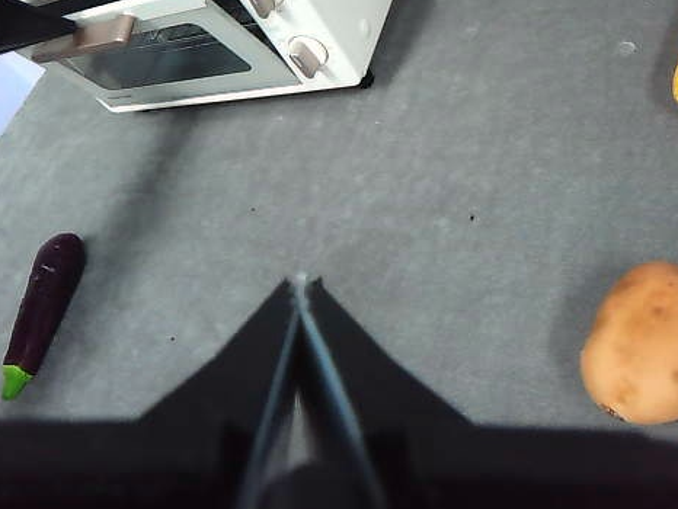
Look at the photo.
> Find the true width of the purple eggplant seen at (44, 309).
1.6 inches
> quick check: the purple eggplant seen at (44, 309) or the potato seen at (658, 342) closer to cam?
the potato
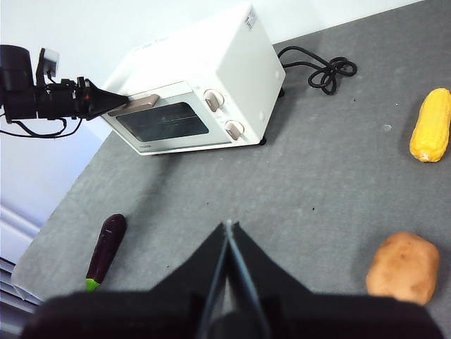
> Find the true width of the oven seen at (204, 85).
10.6 inches
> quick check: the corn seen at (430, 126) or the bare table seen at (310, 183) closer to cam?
the corn
